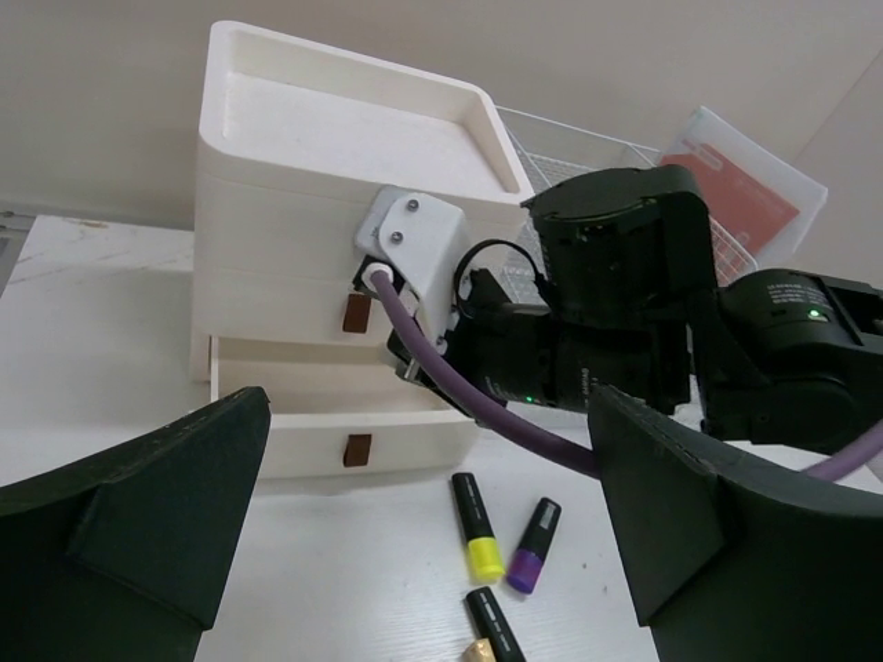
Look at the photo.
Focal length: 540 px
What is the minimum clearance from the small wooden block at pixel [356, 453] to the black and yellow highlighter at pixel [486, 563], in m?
0.093
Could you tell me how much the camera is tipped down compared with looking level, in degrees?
38
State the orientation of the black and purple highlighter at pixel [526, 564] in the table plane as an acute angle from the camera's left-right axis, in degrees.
62
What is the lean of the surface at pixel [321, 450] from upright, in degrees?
3
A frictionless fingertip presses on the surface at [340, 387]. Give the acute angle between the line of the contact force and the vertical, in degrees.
10
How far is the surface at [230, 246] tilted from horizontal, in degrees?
90
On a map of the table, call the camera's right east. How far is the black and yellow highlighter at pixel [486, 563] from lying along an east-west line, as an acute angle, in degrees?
74
